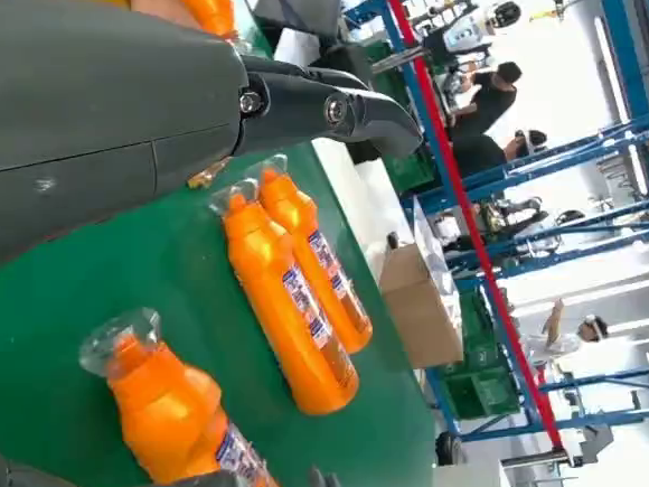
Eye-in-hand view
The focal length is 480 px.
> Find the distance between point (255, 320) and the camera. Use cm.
Around 42.0 cm.
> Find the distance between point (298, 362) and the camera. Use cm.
Around 41.1 cm.
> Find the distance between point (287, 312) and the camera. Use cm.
Around 40.9 cm.
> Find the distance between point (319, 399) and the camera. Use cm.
Around 41.7 cm.
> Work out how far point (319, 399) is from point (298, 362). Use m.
Around 0.038 m.
